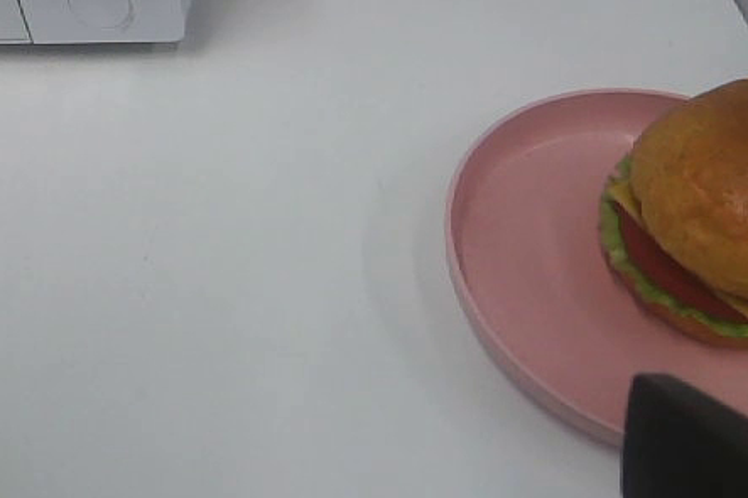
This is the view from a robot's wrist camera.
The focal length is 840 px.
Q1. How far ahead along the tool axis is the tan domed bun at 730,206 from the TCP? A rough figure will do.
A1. around 8 in

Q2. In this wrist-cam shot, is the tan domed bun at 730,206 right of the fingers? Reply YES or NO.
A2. YES

